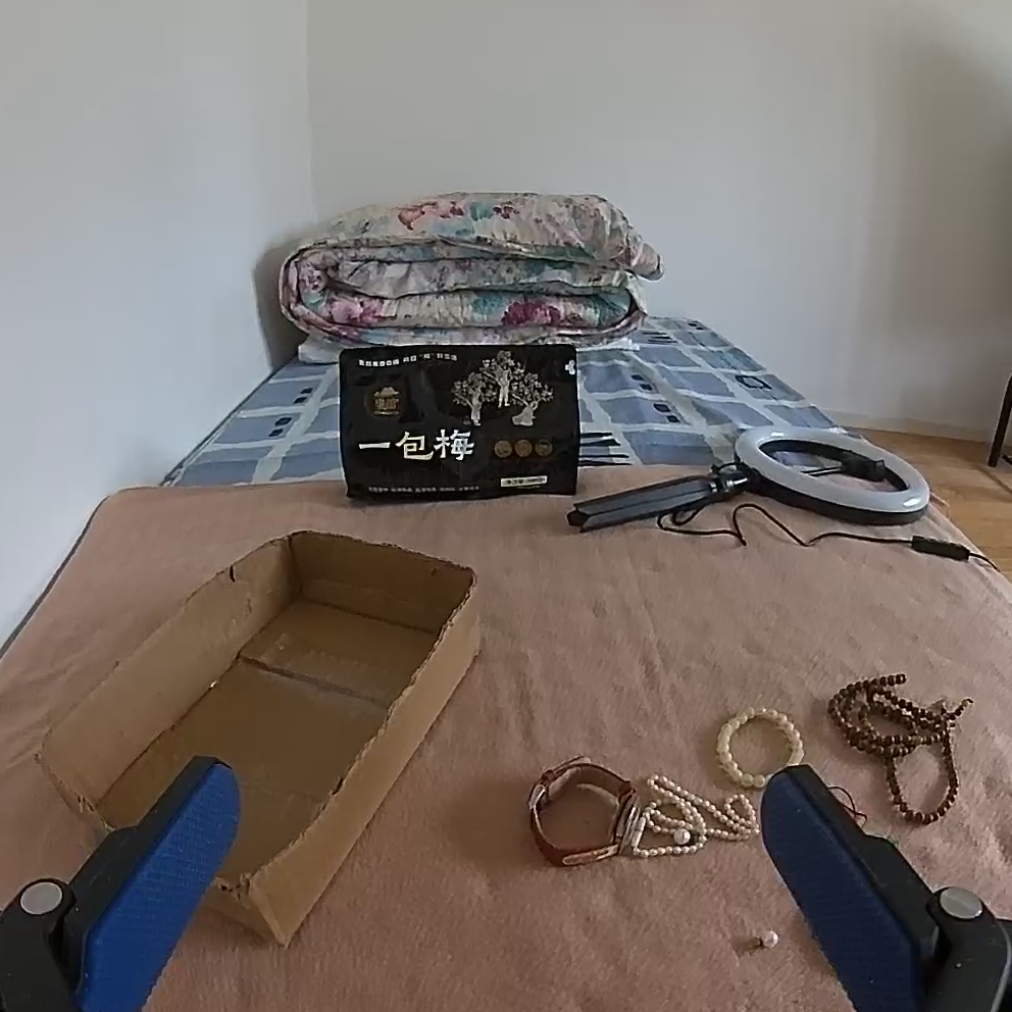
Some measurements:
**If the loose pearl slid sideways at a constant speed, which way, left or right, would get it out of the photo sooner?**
right

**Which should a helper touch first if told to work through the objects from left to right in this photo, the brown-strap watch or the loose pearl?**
the brown-strap watch

